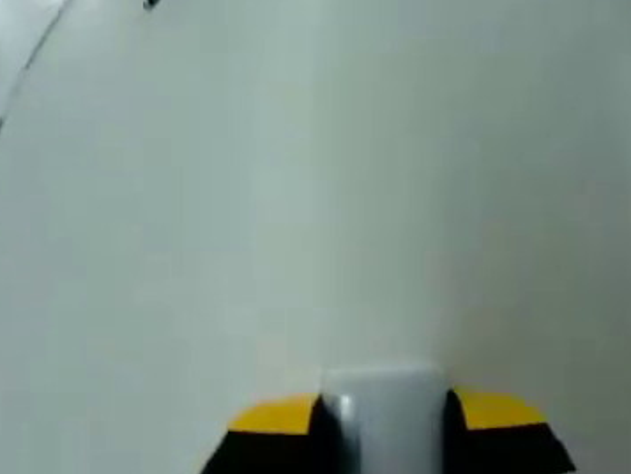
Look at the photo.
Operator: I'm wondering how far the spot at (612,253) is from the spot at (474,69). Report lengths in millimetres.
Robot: ~108 millimetres
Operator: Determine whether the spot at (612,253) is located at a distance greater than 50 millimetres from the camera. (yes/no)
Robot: yes
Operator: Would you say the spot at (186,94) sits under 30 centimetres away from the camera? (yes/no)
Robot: yes
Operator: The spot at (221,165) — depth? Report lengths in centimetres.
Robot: ~16.5 centimetres
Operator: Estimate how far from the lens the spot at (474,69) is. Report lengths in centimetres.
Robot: ~15.5 centimetres
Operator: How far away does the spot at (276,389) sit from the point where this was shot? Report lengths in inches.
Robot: ~5.3 inches
